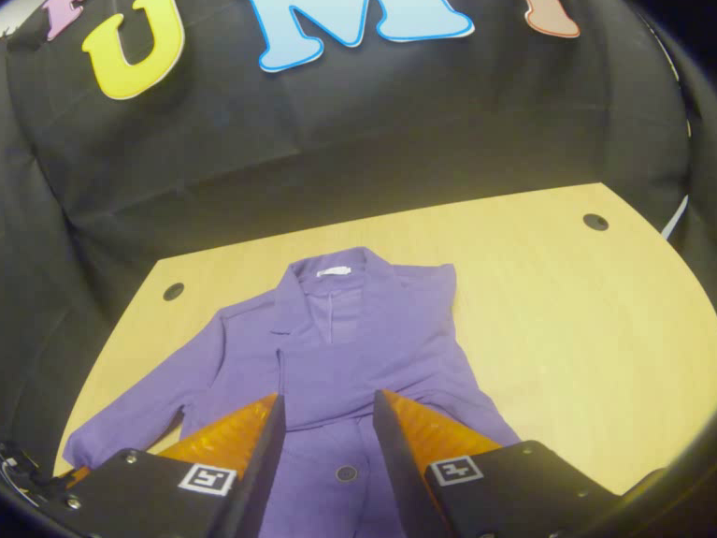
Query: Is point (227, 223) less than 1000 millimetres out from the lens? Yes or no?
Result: Yes.
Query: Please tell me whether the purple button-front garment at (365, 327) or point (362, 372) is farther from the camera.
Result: The purple button-front garment at (365, 327).
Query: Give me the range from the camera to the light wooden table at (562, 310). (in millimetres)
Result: 333 millimetres.
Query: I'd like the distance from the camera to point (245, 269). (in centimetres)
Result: 55.6 centimetres.
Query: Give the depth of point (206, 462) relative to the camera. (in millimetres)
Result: 73 millimetres.
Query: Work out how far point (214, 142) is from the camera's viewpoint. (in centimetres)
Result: 49.3 centimetres.
